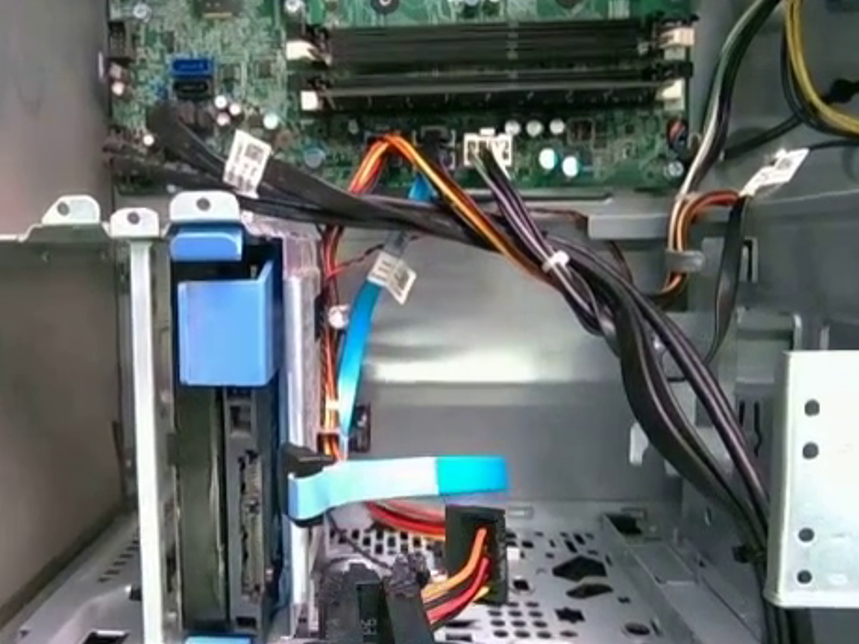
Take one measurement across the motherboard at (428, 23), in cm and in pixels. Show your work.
Real size ≈ 23.7 cm
Opposite edges: (111, 23), (691, 23)
Apparent size = 691 - 111 = 580 px
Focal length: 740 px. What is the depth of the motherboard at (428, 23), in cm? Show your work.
Depth = focal length * real size / apparent size = 740 * 23.7 / 580 = 30.2 cm
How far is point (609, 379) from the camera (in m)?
0.33
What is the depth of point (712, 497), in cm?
20.8
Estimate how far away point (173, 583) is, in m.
0.20
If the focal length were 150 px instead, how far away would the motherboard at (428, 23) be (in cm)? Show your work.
Depth = focal length * real size / apparent size = 150 * 23.7 / 580 = 6.1 cm
